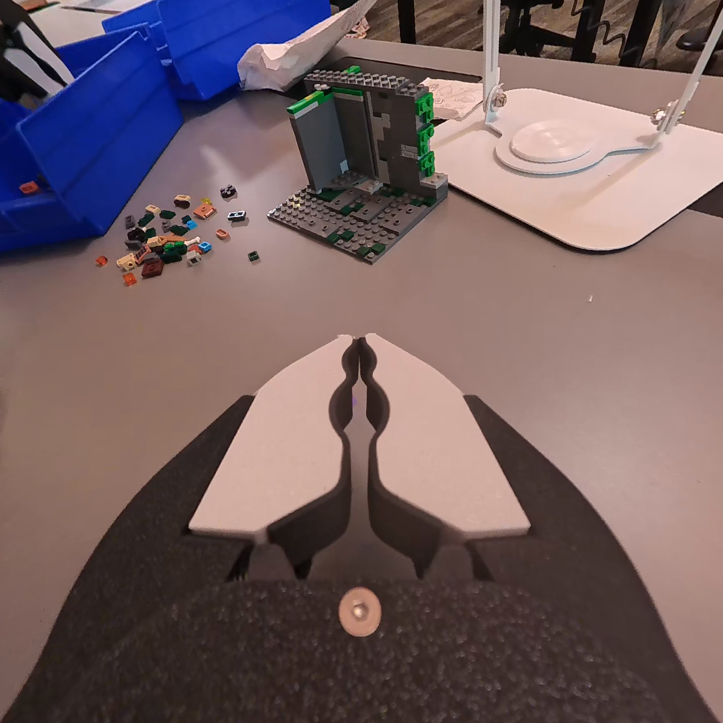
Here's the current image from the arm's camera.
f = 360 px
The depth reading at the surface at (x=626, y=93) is 13.1 inches.
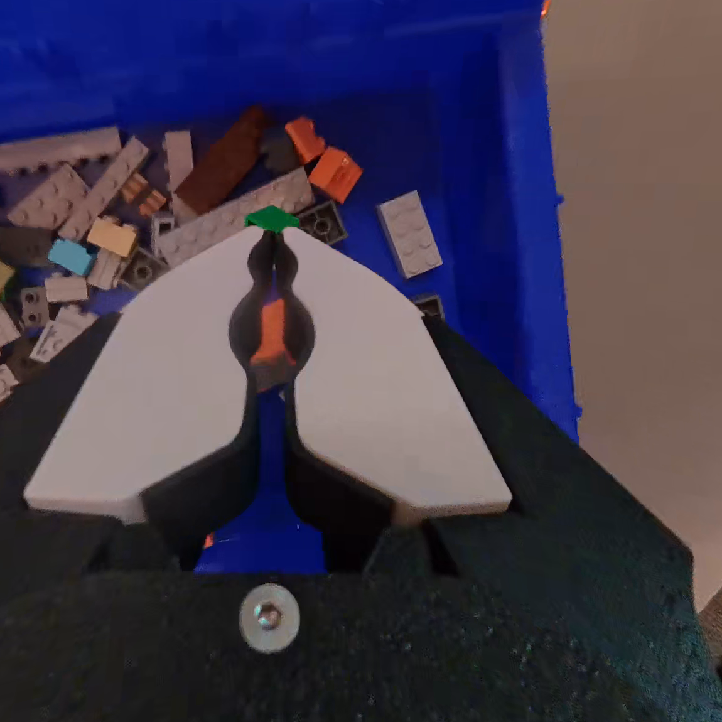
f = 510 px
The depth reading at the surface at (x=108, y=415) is 2.8 inches.
